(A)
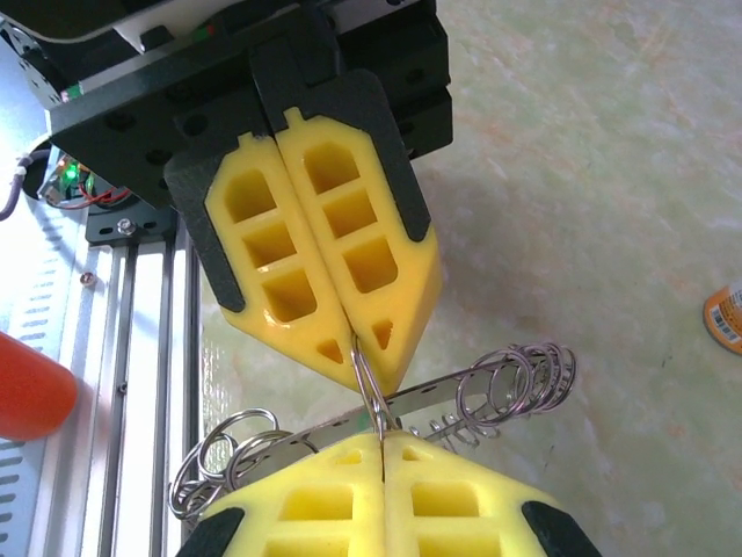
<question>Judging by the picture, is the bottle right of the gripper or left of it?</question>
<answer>Left.</answer>
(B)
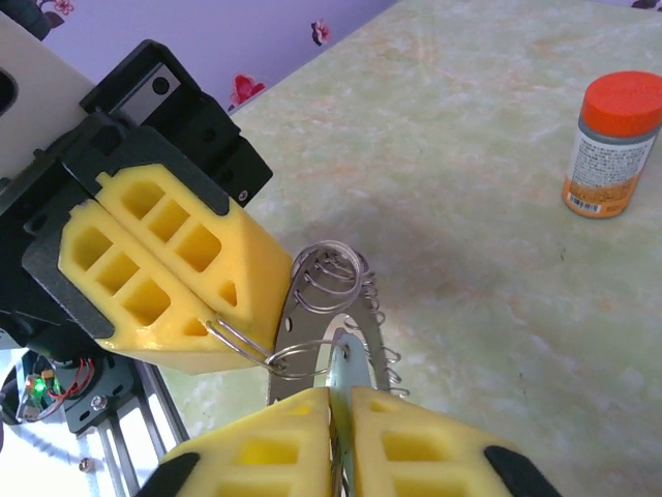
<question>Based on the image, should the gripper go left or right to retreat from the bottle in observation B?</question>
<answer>Left.</answer>
